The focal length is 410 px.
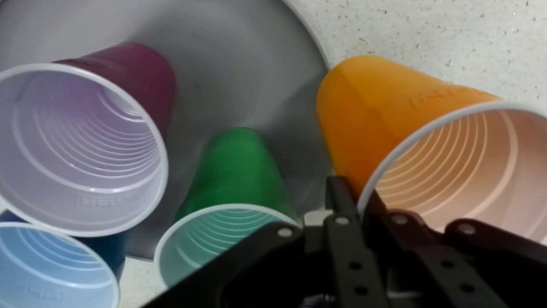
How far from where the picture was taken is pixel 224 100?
308 mm

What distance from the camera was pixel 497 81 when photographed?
309 millimetres

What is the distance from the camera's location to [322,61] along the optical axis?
283mm

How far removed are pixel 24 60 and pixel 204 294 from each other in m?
0.27

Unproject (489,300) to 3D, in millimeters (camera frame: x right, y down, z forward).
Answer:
(44, 30, 82)

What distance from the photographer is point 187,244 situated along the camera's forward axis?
0.27 metres

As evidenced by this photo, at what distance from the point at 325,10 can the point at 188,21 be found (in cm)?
9.4

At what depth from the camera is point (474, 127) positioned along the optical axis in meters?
0.20

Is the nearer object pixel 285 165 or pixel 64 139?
pixel 64 139

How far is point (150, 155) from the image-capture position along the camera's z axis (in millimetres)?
259

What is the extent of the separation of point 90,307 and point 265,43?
0.698ft

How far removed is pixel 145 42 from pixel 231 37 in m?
0.06

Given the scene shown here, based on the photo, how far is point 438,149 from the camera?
0.22m

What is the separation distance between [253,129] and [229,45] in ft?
0.22

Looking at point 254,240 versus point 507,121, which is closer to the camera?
point 254,240

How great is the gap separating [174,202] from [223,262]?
259 mm

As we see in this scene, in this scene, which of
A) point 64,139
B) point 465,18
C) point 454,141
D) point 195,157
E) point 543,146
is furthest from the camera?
point 195,157

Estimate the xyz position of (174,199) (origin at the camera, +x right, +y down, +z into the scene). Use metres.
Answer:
(-0.086, 0.040, 0.352)

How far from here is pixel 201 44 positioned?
28.7cm

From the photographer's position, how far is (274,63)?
294mm

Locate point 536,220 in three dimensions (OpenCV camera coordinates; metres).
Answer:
(0.111, 0.028, 0.170)

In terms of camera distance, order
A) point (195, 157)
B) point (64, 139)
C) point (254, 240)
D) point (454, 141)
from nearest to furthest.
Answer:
point (254, 240) → point (454, 141) → point (64, 139) → point (195, 157)
